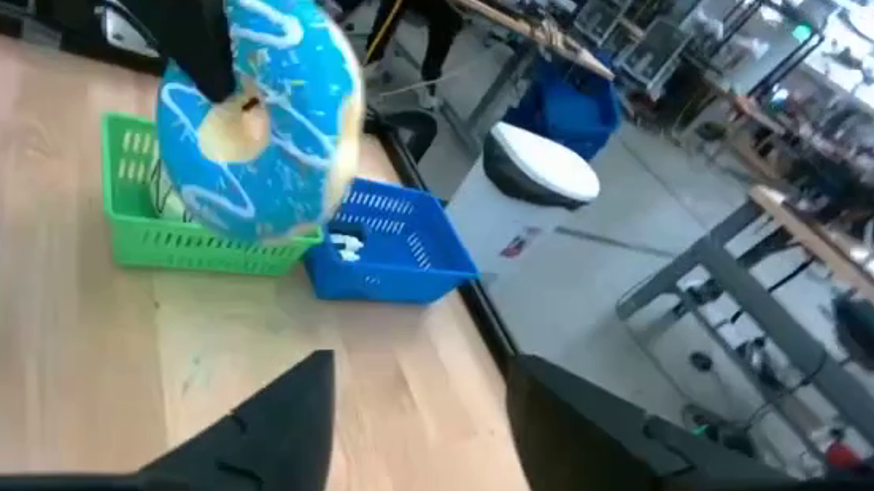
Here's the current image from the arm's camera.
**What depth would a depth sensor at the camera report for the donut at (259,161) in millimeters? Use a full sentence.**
In camera coordinates, the donut at (259,161) has a depth of 157 mm.

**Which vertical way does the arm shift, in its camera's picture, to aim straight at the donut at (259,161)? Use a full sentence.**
In the camera picture, the jaws need to travel toward the donut at (259,161) by going up.

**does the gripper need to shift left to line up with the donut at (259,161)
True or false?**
True.

